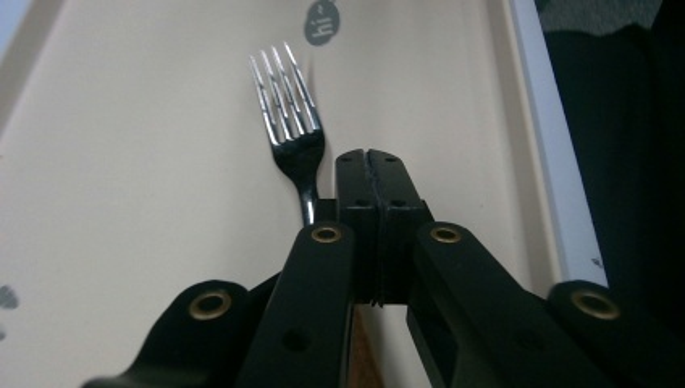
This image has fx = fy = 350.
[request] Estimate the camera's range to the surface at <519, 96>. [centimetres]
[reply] 13.9
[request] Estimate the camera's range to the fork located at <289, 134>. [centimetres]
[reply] 15.5
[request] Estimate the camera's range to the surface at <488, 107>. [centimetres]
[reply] 14.3
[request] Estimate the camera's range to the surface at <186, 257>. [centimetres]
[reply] 14.2
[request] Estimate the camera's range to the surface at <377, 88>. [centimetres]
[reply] 15.7
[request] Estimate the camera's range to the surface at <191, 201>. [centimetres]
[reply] 15.2
